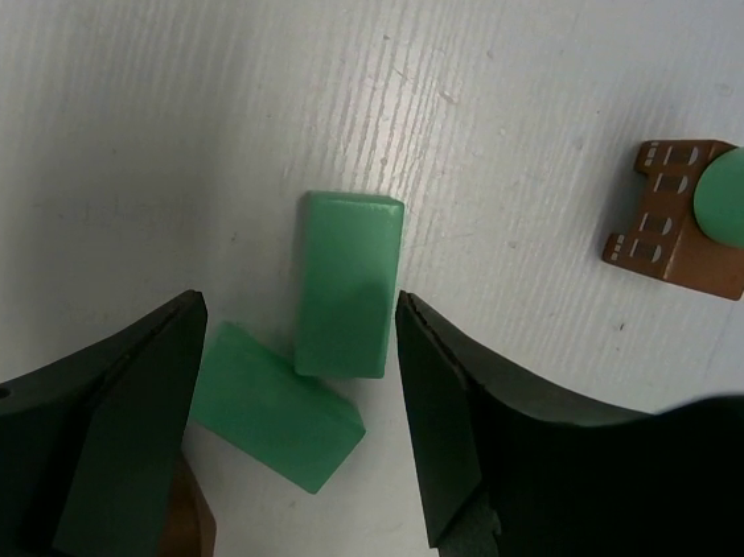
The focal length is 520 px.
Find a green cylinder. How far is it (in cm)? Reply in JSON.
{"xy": [719, 194], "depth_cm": 14.3}
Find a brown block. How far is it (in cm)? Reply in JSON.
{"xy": [666, 247], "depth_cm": 15.6}
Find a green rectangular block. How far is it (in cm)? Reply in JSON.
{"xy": [352, 246], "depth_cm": 16.0}
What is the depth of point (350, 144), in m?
0.169
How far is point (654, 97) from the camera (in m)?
0.175
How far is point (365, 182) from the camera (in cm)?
17.2
